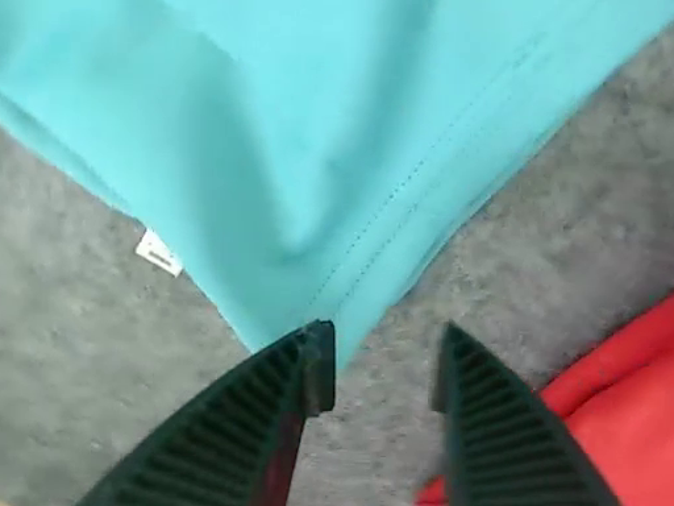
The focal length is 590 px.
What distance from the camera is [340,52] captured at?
15.6 centimetres

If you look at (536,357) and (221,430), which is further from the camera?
(536,357)

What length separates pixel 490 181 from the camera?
16.9 cm

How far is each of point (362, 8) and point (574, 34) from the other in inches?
2.22

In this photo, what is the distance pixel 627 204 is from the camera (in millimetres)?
171

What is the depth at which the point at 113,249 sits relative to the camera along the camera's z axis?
0.18 metres

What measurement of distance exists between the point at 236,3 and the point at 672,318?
0.504ft

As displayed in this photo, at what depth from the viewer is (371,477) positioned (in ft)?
0.72

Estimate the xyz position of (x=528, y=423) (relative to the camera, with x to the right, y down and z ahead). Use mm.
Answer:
(31, 28, 96)

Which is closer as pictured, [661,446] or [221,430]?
[221,430]

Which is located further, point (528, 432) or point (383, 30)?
point (383, 30)

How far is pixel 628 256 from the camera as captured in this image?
0.18m

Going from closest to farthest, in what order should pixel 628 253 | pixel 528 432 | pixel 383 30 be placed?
1. pixel 528 432
2. pixel 383 30
3. pixel 628 253

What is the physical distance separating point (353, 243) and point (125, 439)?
0.371 ft

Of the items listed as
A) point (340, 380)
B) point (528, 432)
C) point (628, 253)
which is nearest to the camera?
point (528, 432)

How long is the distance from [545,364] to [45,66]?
0.17 metres

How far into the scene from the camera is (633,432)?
0.18m

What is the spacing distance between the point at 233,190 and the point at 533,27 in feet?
0.30

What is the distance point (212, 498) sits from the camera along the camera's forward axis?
84mm

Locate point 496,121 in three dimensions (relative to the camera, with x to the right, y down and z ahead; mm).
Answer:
(44, -36, 162)

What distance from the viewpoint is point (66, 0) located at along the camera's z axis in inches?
6.10

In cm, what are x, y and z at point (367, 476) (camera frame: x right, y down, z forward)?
(1.1, 8.1, 21.8)

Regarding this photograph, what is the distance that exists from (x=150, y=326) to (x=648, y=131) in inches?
6.36
